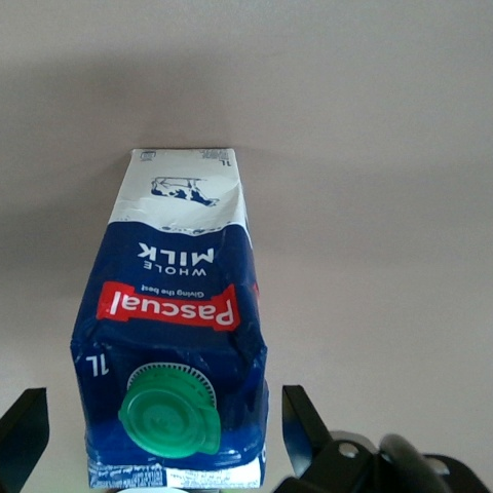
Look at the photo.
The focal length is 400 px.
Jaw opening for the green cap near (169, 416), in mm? 32 millimetres
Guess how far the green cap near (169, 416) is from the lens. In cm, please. 12.8 centimetres
